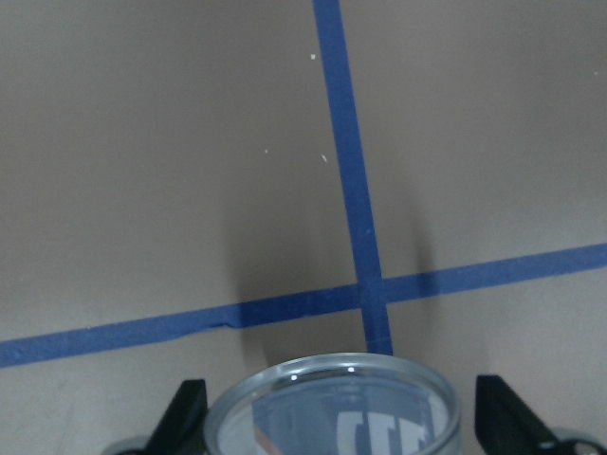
(1) Depth to pixel (369, 241), please.
Solution: 0.173 m
(2) What's the distance between pixel (562, 229) and pixel (42, 142)?
Solution: 0.205 m
(3) From the camera, how far is pixel (252, 371)?
Solution: 0.172 m
(4) How far back from the lens is pixel (58, 63)?
Solution: 0.161 m
(5) What is the distance between the camera and pixel (125, 136)?
Solution: 0.164 m
(6) does pixel (42, 142) sit further than 0.3 m away from the lens
Solution: no
